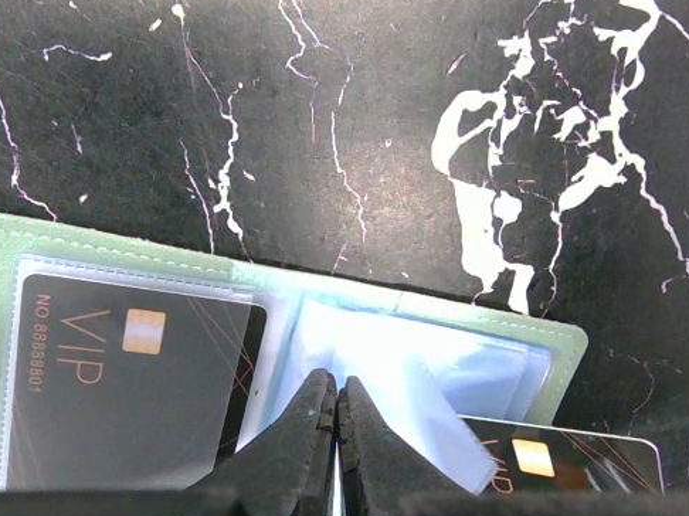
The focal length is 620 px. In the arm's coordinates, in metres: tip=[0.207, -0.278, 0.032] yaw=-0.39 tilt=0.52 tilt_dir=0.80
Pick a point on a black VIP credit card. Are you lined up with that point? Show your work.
Black VIP credit card: at (136, 356)
Spot straight below the gripper: (327, 368)
Gap right in the picture ≈ -0.046 m
Gap up in the picture ≈ 0.007 m
Picture right, in the arm's axes = (cos(yaw), sin(yaw)) = (cos(-0.39), sin(-0.39)) = (0.925, -0.380)
Picture up, in the arm's axes = (-sin(yaw), cos(yaw)) = (0.380, 0.925)
Move = gap right * picture right + gap up * picture up = -0.046 * (0.925, -0.380) + 0.007 * (0.380, 0.925) = (-0.040, 0.024) m
Goal = tip + move = (0.207, -0.278) + (-0.040, 0.024) = (0.167, -0.254) m
Distance to move = sqrt((-0.040)^2 + 0.024^2) = 0.047 m
Lined up (within 0.02 m)? 0.047 >= 0.02, so no
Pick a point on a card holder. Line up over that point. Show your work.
Card holder: at (450, 360)
Spot straight below the gripper: (327, 368)
Gap right in the picture ≈ 0.034 m
Gap up in the picture ≈ -0.001 m
Picture right, in the arm's axes = (cos(yaw), sin(yaw)) = (cos(-0.39), sin(-0.39)) = (0.925, -0.380)
Picture up, in the arm's axes = (-sin(yaw), cos(yaw)) = (0.380, 0.925)
Move = gap right * picture right + gap up * picture up = 0.034 * (0.925, -0.380) + (-0.001) * (0.380, 0.925) = (0.031, -0.014) m
Goal = tip + move = (0.207, -0.278) + (0.031, -0.014) = (0.238, -0.292) m
Distance to move = sqrt(0.031^2 + (-0.014)^2) = 0.034 m
Lined up before moving (within 0.02 m)? 0.034 >= 0.02, so no
